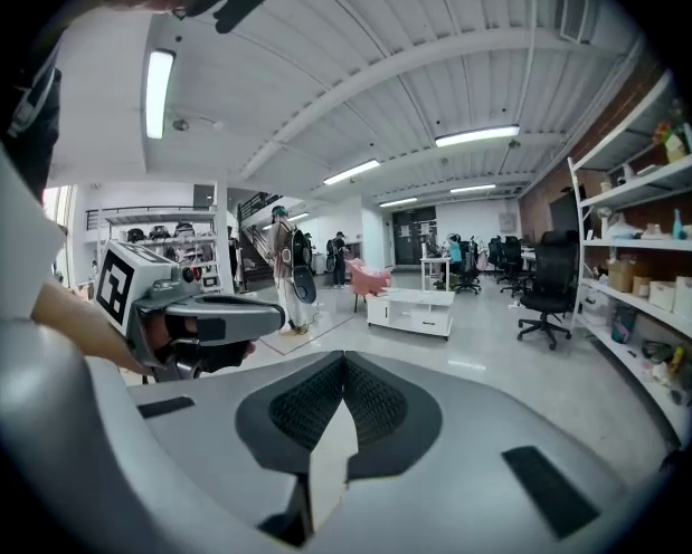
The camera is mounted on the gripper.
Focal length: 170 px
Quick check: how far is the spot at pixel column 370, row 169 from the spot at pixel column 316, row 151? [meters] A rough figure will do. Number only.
1.30
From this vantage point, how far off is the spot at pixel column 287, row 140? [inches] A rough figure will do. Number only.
77
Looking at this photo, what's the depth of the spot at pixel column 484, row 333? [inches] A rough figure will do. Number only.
62
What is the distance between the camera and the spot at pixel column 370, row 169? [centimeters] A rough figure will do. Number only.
335
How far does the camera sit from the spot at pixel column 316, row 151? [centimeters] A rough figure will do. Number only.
265
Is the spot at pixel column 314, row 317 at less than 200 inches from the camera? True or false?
True.
